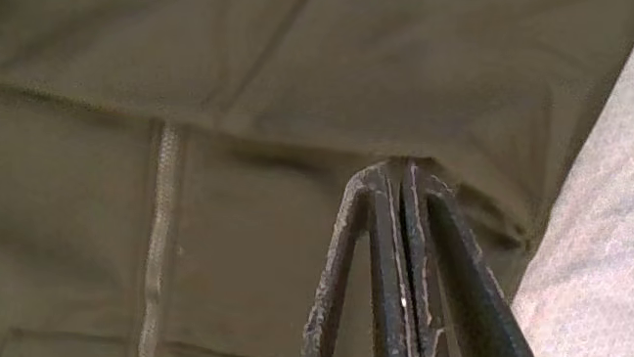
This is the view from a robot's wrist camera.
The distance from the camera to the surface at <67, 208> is 383 millimeters.
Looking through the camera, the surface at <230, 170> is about 372 millimeters away.
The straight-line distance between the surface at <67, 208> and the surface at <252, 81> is 138 millimeters.
